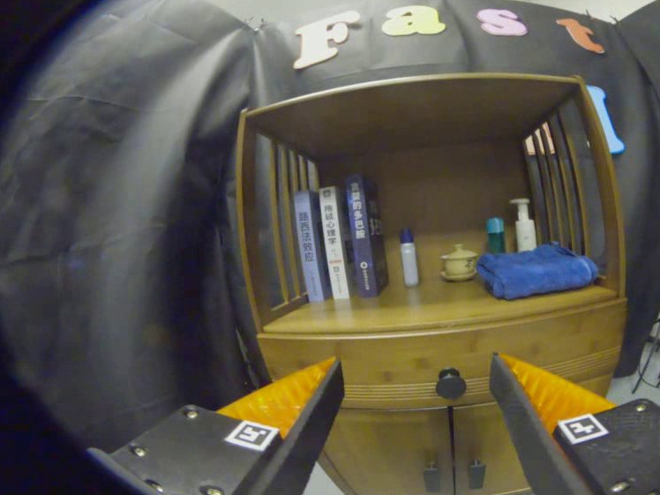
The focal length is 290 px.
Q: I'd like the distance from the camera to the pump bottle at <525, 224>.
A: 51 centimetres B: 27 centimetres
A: A: 51 centimetres
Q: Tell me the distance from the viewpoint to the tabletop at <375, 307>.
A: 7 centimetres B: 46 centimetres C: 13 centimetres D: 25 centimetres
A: B: 46 centimetres
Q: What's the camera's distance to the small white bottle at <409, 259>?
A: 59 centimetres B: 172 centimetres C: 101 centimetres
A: A: 59 centimetres
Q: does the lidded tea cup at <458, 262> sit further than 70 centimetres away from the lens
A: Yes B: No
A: B: No
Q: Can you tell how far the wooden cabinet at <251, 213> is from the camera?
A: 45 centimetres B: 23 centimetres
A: A: 45 centimetres
